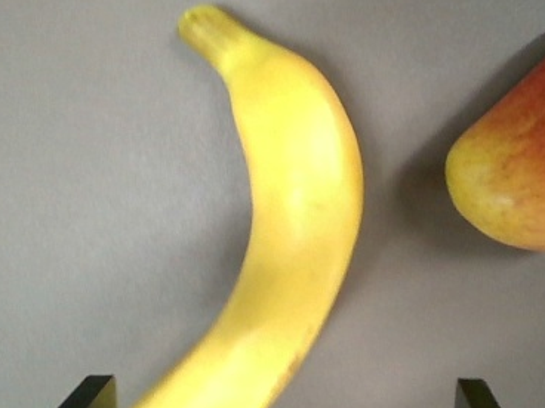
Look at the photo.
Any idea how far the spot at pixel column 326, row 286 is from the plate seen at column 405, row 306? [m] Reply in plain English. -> The camera can't see the plate from here.
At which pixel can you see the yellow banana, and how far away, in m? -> column 289, row 259, 0.187 meters
